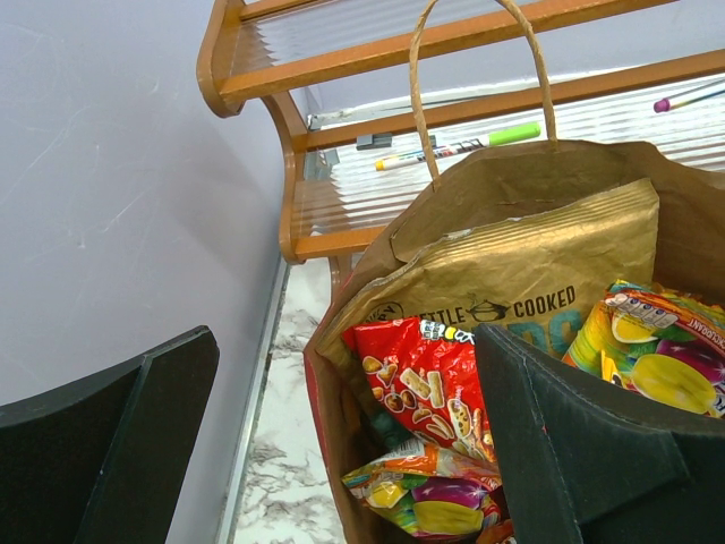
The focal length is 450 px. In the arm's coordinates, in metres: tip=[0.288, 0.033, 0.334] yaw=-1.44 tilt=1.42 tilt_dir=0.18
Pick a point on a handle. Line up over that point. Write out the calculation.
Handle: pixel (428, 158)
Going straight down, the gripper lands at: (410, 418)
Gap right in the picture ≈ 0.030 m
Gap up in the picture ≈ 0.121 m
Picture right, in the arm's axes = (cos(yaw), sin(yaw)) = (cos(-1.44), sin(-1.44)) = (0.130, -0.991)
Picture up, in the arm's axes = (-sin(yaw), cos(yaw)) = (0.991, 0.130)
Move = gap right × picture right + gap up × picture up = 0.030 × (0.130, -0.991) + 0.121 × (0.991, 0.130) = (0.124, -0.014) m
Goal = tip + move = (0.288, 0.033) + (0.124, -0.014) = (0.412, 0.019) m
Length of the move = √(0.124² + (-0.014)²) = 0.125 m
Lined up to begin with (within 0.02 m)? 0.125 ≥ 0.02, so no
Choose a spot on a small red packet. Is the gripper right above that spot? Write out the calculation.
Small red packet: pixel (419, 362)
Going straight down, the gripper lands at: (410, 418)
Gap right in the picture ≈ 0.010 m
Gap up in the picture ≈ 0.027 m
Picture right, in the arm's axes = (cos(yaw), sin(yaw)) = (cos(-1.44), sin(-1.44)) = (0.130, -0.991)
Picture up, in the arm's axes = (-sin(yaw), cos(yaw)) = (0.991, 0.130)
Move = gap right × picture right + gap up × picture up = 0.010 × (0.130, -0.991) + 0.027 × (0.991, 0.130) = (0.028, -0.006) m
Goal = tip + move = (0.288, 0.033) + (0.028, -0.006) = (0.316, 0.027) m
Length of the move = √(0.028² + (-0.006)²) = 0.029 m
Lined up (within 0.02 m)? 0.029 ≥ 0.02, so no
